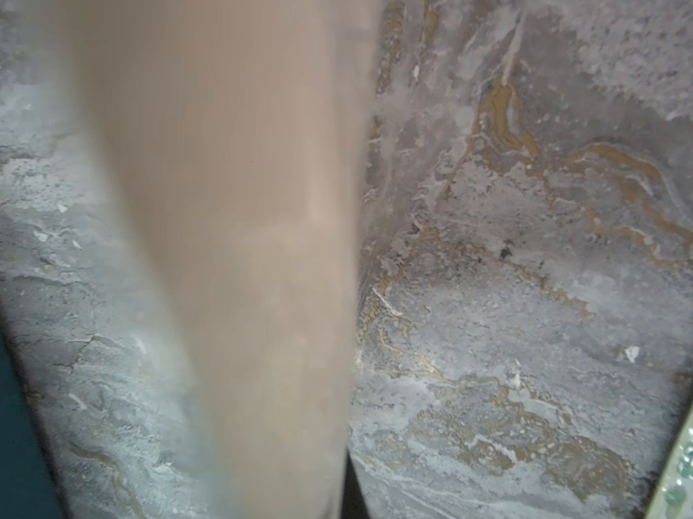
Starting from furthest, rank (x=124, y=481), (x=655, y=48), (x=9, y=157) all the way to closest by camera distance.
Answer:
(x=124, y=481), (x=9, y=157), (x=655, y=48)

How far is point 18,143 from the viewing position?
0.14 metres

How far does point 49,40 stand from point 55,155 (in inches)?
1.81

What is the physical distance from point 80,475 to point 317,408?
15.1 centimetres

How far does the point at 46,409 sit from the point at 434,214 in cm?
23.1

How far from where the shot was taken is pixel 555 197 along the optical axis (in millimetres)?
135

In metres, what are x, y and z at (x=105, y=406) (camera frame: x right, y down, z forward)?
(-0.132, 0.075, 0.171)

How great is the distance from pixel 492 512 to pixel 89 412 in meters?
0.22

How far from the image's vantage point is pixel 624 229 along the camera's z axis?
136mm

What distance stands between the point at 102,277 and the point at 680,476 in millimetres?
277

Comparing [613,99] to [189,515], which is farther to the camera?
[189,515]

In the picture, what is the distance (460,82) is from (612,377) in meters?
0.13

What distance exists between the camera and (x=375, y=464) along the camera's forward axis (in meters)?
0.17

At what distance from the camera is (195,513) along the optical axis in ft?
0.60

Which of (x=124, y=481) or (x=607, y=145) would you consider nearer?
(x=607, y=145)

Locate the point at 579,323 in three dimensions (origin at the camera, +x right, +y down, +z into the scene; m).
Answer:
(0.096, 0.024, 0.145)

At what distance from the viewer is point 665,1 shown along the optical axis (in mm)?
118

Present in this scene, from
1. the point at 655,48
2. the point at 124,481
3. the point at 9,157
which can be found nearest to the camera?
the point at 655,48

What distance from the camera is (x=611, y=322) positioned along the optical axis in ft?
0.47

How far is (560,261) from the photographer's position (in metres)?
0.14

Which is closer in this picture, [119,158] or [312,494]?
[119,158]

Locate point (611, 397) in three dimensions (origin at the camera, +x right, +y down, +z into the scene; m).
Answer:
(0.112, 0.055, 0.152)

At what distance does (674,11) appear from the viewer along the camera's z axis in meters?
0.12
